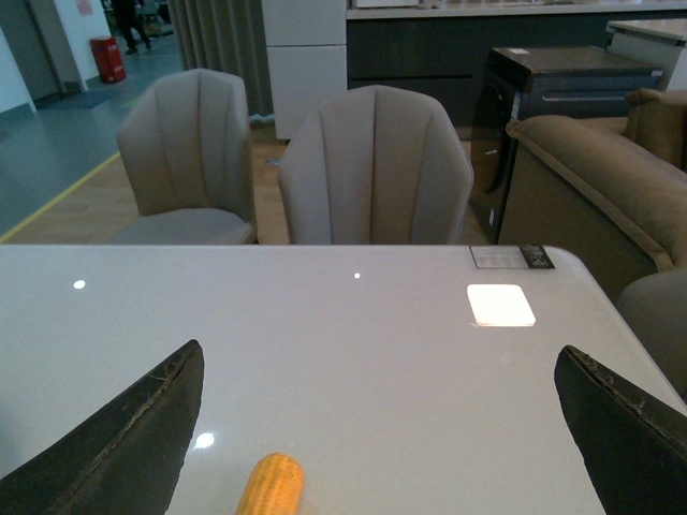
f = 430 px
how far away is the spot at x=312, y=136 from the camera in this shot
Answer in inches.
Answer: 40.2in
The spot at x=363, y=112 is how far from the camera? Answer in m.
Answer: 1.034m
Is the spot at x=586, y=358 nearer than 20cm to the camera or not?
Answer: yes
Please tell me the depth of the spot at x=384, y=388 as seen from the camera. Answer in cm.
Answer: 53.4cm
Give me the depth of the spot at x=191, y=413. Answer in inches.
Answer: 3.6in
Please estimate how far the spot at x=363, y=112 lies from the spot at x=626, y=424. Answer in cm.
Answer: 103.5cm
